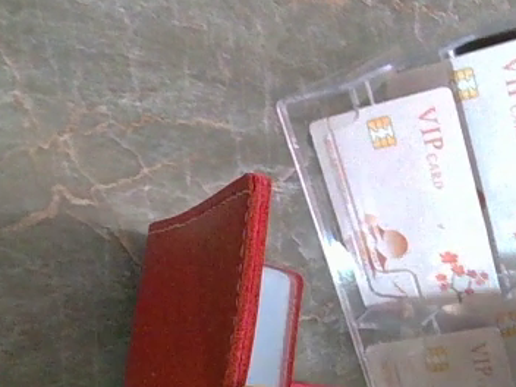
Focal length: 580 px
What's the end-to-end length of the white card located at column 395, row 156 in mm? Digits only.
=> 81
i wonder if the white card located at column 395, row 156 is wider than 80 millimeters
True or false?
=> False
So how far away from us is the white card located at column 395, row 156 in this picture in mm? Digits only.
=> 217
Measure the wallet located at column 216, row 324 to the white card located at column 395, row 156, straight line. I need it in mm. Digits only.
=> 136
